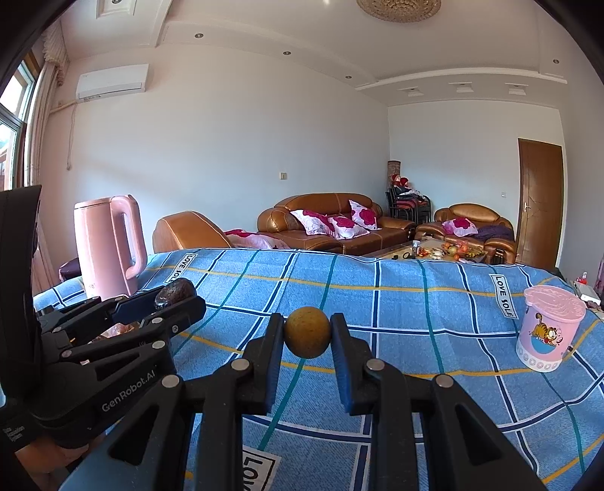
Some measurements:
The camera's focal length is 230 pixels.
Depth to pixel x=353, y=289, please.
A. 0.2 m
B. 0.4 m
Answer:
B.
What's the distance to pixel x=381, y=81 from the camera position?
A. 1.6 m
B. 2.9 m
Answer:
B.
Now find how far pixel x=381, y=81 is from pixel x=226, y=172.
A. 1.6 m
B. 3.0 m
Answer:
B.
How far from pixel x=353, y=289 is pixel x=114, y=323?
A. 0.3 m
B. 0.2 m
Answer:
A.
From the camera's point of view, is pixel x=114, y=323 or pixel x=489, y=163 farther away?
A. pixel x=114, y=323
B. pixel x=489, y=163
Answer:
B.
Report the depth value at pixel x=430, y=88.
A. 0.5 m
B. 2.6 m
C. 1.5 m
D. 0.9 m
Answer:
B.
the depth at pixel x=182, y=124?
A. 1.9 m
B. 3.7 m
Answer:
A.
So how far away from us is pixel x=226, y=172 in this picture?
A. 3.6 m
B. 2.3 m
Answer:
B.
